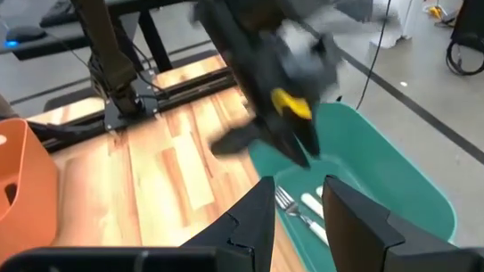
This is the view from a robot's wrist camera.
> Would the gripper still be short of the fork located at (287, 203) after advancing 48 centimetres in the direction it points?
Nope
